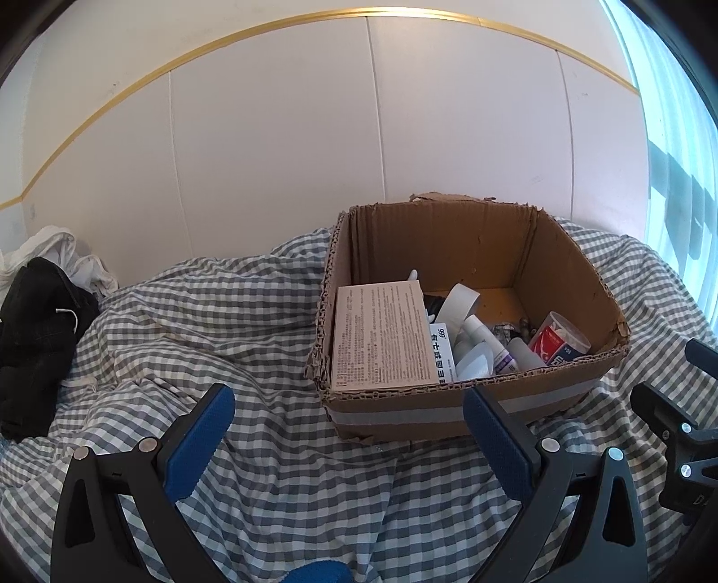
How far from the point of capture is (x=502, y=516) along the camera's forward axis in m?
0.159

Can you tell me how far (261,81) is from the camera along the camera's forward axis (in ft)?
1.115

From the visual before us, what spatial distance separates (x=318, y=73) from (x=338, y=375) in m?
0.460

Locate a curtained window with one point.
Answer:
(673, 157)

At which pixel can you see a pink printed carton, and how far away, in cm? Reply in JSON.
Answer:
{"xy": [382, 334], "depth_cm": 20.3}

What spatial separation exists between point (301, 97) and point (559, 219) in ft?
1.626

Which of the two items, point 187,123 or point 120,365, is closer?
point 120,365

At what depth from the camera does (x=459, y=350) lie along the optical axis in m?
0.272

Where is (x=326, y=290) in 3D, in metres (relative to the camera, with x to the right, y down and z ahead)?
(-0.018, -0.013, 0.218)

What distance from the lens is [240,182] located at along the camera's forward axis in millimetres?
431

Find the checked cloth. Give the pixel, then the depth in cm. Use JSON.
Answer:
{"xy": [251, 323], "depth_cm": 37.4}

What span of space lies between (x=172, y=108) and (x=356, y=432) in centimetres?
62.0

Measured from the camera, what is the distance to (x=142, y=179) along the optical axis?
418mm

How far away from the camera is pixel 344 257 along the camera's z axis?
0.986 feet

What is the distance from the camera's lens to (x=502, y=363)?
0.234 meters

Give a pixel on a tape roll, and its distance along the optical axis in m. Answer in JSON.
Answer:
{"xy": [456, 305], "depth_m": 0.282}

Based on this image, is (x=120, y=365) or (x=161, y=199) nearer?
(x=120, y=365)

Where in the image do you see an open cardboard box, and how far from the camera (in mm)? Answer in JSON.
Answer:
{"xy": [446, 429], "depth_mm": 207}

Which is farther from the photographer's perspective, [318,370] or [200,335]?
[200,335]

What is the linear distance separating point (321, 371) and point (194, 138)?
495 millimetres

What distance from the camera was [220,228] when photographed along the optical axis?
47.3 cm

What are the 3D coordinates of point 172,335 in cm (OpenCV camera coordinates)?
(-26.2, 4.2, 34.8)
